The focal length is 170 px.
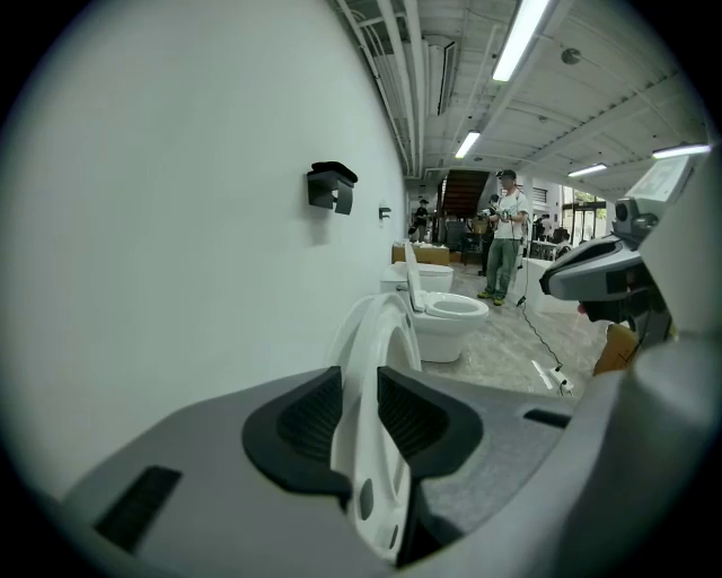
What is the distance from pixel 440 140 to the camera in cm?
274.1

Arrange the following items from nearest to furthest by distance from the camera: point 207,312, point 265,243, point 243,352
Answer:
point 207,312
point 243,352
point 265,243

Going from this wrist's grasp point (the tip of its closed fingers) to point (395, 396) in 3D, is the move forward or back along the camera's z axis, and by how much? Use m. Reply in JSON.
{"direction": "back", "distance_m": 0.022}

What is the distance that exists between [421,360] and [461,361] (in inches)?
11.95

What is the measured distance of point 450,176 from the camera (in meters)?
4.501

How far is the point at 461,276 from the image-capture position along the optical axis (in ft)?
10.763

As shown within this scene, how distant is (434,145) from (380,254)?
342.4cm

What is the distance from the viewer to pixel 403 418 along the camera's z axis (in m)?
0.081

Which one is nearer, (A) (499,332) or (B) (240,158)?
(B) (240,158)

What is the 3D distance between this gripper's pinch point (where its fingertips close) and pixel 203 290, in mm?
318

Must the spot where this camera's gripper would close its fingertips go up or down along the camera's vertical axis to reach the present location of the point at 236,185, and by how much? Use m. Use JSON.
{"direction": "up", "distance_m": 0.259}

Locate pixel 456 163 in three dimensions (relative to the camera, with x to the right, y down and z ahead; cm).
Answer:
(259.7, -329.3, 363.0)

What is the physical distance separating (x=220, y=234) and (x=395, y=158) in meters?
3.260

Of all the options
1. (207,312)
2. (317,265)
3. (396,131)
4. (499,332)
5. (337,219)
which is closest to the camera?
(207,312)

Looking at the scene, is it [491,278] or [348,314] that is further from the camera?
[491,278]

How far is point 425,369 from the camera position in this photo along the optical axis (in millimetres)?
1052

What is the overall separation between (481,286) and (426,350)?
2339 mm

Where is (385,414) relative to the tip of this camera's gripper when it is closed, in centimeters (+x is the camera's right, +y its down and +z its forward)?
(0.9, 3.1, -1.5)

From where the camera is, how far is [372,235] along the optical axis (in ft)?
4.360

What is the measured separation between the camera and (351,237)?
2.960 ft

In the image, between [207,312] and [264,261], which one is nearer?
[207,312]

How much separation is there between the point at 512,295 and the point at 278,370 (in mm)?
3176

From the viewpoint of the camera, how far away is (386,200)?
1817 mm

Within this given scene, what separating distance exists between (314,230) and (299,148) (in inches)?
10.85

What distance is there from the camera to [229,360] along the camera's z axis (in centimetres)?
29.3

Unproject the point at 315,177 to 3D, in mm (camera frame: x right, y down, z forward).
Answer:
(-141, -347, 487)

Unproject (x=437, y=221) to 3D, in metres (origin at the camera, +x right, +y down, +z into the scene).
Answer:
(2.531, -2.087, 5.092)
